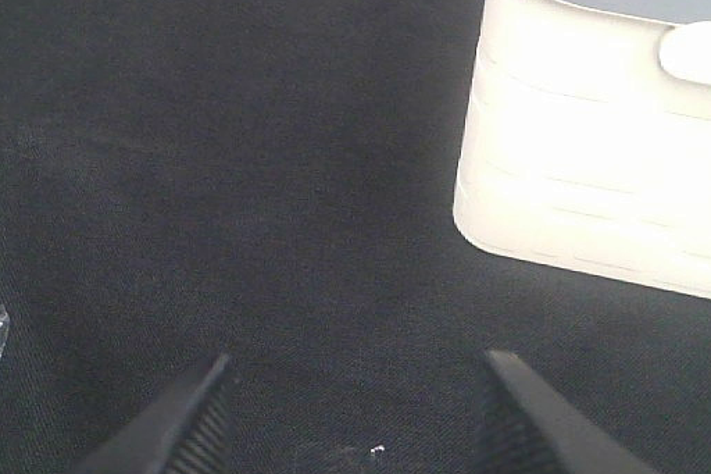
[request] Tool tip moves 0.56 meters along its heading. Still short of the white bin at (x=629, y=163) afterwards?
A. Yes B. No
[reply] B. No
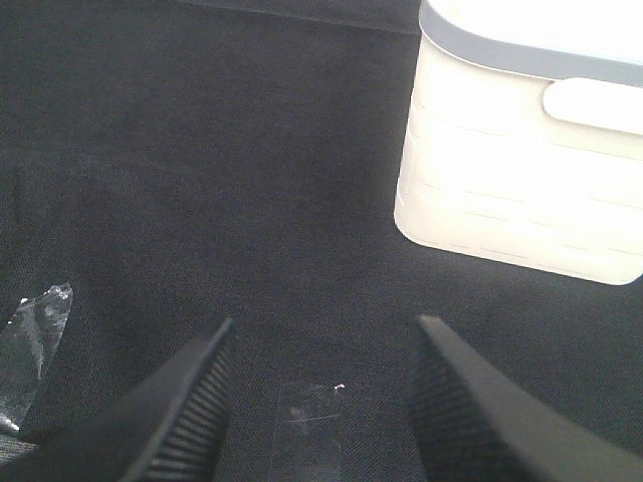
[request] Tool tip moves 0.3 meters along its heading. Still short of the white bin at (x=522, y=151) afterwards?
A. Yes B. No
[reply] B. No
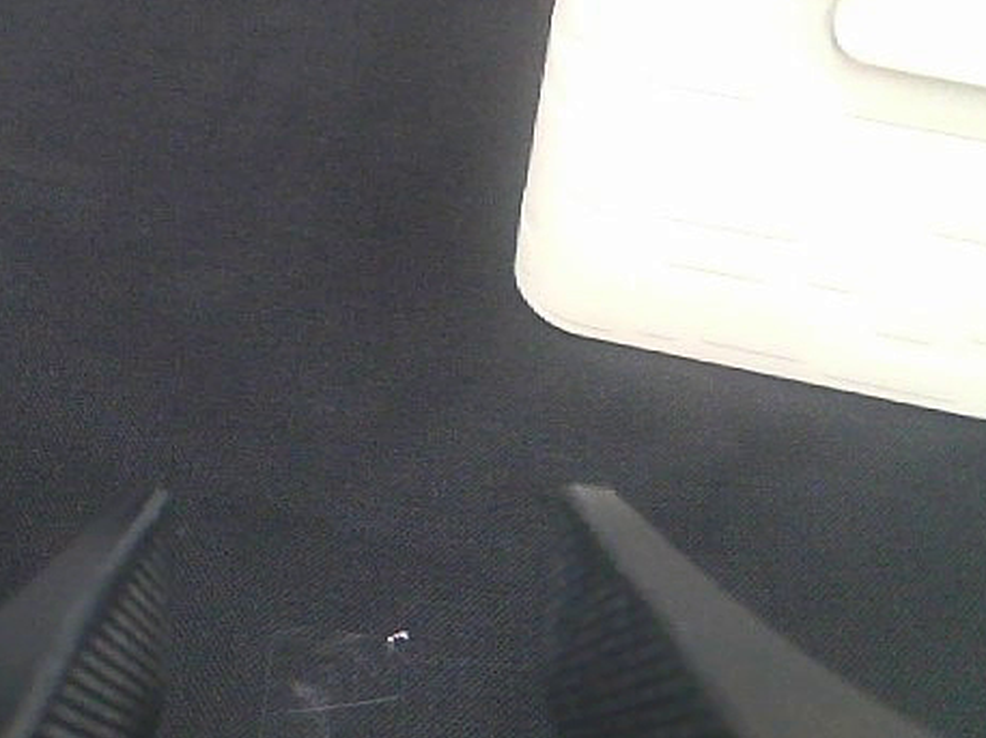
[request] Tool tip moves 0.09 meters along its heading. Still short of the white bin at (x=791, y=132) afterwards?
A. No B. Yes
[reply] B. Yes
